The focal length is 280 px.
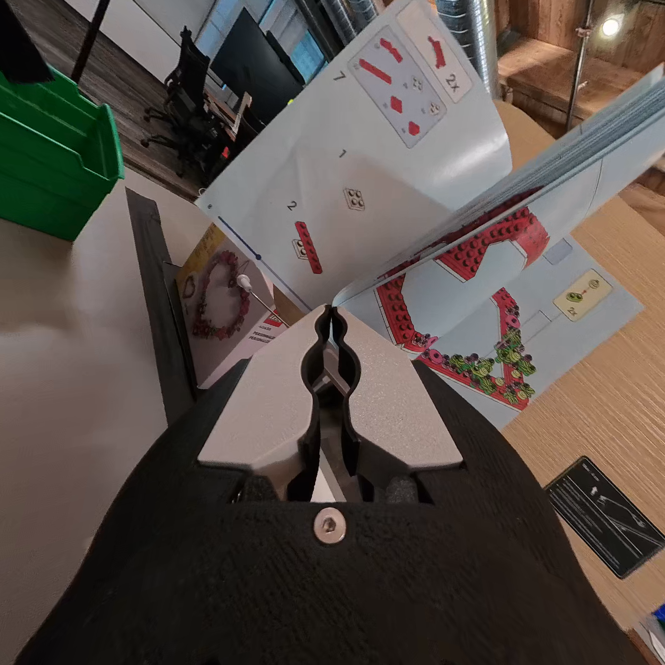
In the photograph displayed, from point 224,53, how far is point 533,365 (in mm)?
6386

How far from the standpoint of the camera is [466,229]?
0.12 metres

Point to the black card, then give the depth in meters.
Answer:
[604,514], 0.183 meters

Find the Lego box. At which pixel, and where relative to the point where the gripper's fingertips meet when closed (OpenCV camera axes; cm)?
(223, 316), offset (-11.8, -0.4, 14.9)

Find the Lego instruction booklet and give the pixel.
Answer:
(478, 316)

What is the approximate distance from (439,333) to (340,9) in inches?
245.06

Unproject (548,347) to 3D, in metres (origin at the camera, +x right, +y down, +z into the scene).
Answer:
(0.147, 0.010, 0.191)

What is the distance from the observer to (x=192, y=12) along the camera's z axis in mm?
4926

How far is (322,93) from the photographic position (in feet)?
0.55

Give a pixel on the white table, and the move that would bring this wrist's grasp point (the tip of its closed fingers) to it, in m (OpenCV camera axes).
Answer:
[43, 378], offset (-0.218, 0.048, 0.058)

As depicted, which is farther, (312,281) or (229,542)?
(312,281)

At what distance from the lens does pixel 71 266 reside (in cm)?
29.4

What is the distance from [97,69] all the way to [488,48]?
14.256 ft

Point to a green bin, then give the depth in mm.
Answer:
(53, 151), 246 mm

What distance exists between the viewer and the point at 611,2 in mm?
2178

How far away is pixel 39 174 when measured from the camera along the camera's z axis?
0.26m

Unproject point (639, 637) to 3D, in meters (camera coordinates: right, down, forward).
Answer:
(0.954, 0.950, 0.868)

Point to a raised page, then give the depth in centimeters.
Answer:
[323,180], 17.8 centimeters

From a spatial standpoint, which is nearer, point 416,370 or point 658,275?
point 416,370

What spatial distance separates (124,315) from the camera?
30.2 centimetres

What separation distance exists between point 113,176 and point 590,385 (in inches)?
18.15

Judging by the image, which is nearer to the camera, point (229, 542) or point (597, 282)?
point (229, 542)

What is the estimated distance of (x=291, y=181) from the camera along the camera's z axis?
0.18m
